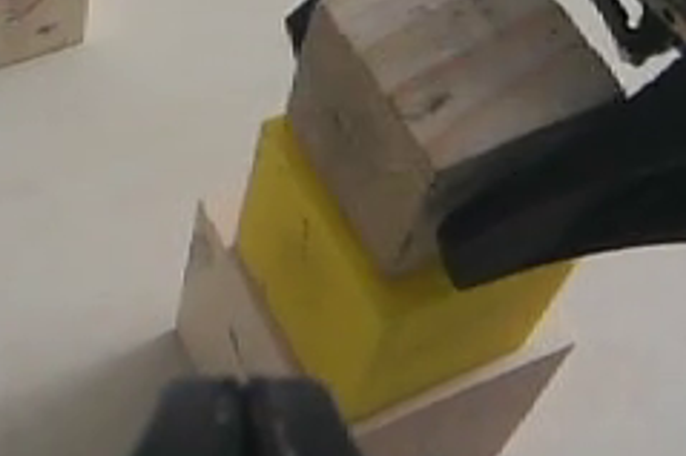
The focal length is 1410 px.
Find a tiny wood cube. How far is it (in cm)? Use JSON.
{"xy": [434, 58], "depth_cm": 29.6}
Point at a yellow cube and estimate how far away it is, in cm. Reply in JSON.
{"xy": [377, 336], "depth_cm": 32.3}
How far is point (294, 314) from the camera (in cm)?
36.2
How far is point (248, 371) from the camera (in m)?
0.402
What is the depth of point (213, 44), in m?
0.536
